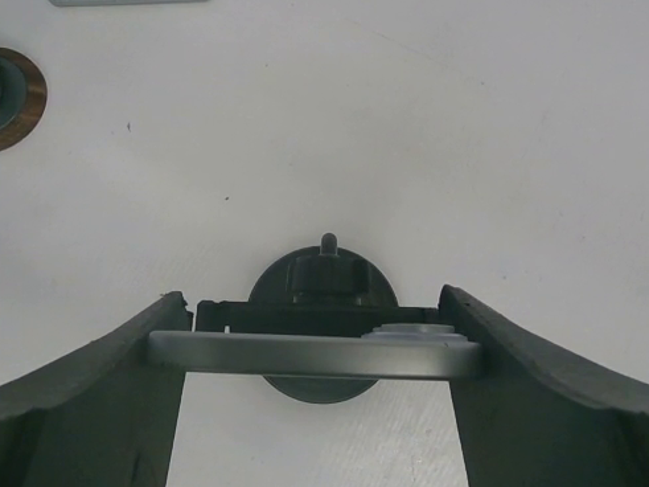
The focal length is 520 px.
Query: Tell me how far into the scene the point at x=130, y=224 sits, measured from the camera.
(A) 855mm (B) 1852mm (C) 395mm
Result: (C) 395mm
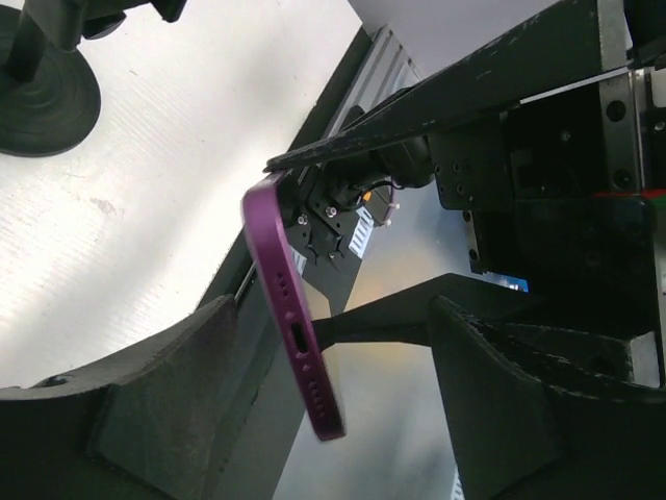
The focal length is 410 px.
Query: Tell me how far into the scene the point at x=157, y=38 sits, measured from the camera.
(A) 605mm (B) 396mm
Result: (B) 396mm
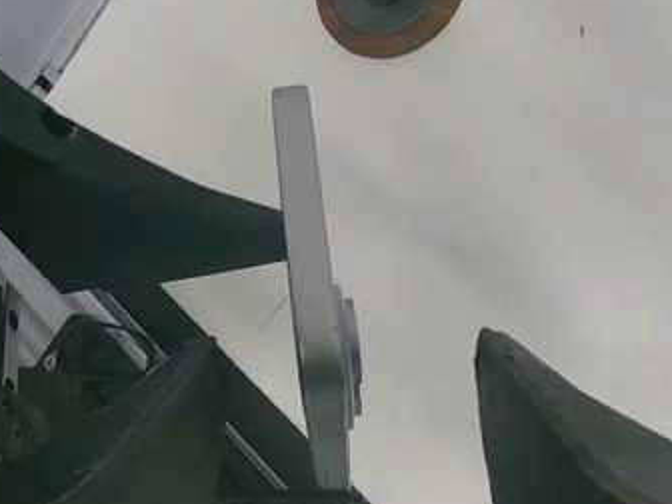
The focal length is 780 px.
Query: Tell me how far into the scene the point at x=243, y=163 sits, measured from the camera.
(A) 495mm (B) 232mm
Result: (A) 495mm
